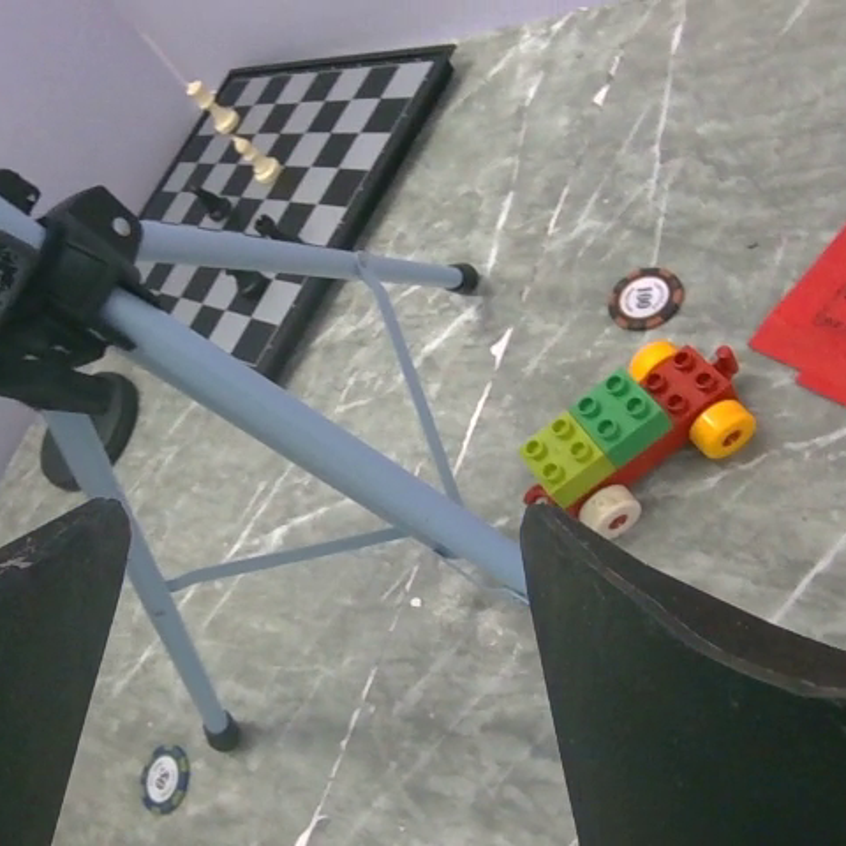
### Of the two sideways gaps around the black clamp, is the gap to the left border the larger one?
no

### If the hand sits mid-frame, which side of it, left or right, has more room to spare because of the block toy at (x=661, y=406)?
left

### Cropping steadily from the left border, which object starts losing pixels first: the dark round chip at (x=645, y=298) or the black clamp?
the black clamp

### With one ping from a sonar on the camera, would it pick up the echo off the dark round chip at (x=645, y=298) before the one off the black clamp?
no

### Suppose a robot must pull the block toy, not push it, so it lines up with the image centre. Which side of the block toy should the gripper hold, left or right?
left

